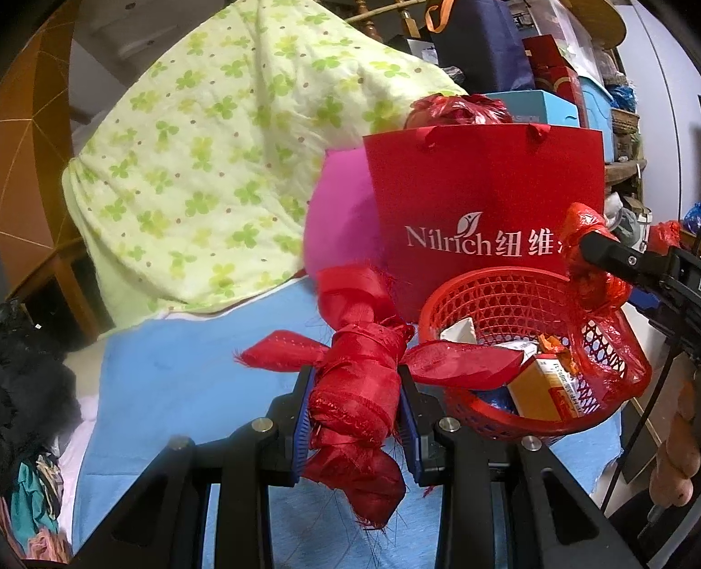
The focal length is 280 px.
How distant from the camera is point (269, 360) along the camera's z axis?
13.0 cm

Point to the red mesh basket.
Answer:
(497,289)

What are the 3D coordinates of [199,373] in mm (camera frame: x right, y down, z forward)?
(-318, 184, 501)

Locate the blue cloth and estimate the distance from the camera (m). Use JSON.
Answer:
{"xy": [179, 379], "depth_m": 0.496}

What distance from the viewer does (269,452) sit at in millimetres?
66

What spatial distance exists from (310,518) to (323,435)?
23.3 cm

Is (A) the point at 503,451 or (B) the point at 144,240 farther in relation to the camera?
(B) the point at 144,240

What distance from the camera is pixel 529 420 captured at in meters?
0.145

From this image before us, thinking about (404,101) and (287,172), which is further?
(287,172)

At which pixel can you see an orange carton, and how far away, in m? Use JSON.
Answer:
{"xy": [547, 389], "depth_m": 0.190}

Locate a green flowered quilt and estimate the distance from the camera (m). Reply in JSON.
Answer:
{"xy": [207, 162], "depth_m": 0.865}

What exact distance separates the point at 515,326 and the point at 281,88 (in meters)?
0.892

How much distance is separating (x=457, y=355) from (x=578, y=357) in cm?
9.5

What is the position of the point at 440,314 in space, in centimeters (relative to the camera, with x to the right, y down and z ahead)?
(10.0, 3.3, 29.6)

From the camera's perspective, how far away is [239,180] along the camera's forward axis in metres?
0.925

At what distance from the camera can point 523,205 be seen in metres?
0.278

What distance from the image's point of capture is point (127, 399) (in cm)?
45.3

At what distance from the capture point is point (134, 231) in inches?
30.71

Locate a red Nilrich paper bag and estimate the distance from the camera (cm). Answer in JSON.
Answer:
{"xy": [483, 194], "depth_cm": 29.1}

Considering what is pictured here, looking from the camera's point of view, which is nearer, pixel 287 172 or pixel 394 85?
pixel 394 85

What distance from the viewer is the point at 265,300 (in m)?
0.752

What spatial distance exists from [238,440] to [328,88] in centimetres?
81.7
